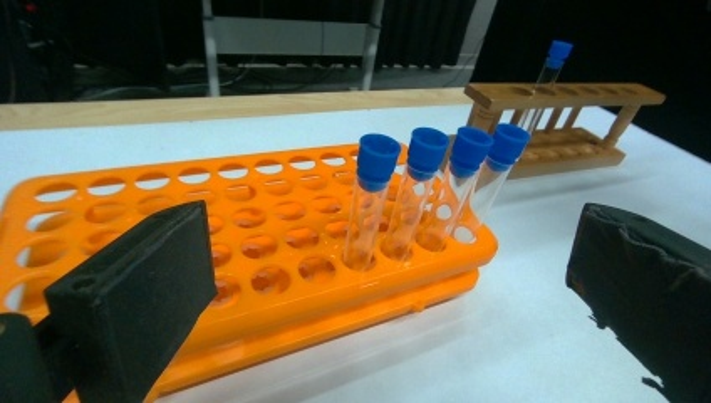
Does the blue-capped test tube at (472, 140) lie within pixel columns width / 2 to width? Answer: yes
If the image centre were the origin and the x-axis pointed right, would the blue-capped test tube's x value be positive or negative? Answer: positive
